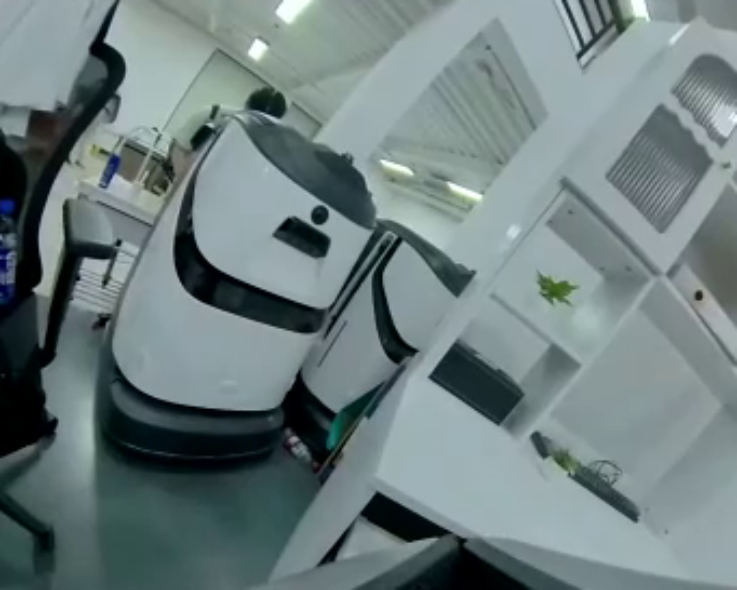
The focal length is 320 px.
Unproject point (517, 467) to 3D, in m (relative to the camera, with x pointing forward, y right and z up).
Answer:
(0.499, 0.269, -0.315)

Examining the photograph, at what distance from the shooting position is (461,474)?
1.262 ft

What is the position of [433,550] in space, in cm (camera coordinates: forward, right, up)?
(7.7, 1.6, -7.5)

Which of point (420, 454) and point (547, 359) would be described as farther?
point (547, 359)

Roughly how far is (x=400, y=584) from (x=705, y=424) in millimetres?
1336

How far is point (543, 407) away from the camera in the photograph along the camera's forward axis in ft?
1.962

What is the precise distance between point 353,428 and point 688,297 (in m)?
1.170

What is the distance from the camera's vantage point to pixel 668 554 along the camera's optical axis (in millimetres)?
462

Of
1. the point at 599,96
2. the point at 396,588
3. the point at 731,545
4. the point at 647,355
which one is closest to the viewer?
the point at 396,588

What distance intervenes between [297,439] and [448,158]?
429.5cm

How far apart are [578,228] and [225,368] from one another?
102.7 cm

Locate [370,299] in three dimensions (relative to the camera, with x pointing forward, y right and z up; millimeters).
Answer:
(1383, 8, -17)

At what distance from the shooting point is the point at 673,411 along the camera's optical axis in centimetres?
80.8

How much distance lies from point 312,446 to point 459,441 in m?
0.985

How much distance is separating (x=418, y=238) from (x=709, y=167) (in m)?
1.075

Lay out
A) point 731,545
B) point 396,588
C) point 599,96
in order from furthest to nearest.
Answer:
point 599,96, point 731,545, point 396,588

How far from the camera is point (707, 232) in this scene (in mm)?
631

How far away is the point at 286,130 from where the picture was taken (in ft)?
2.828

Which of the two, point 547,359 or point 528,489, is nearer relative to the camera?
point 528,489

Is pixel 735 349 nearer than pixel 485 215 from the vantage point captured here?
Yes

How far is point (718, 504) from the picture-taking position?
0.462 m

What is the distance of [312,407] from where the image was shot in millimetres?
1355

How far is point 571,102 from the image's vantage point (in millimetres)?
1809
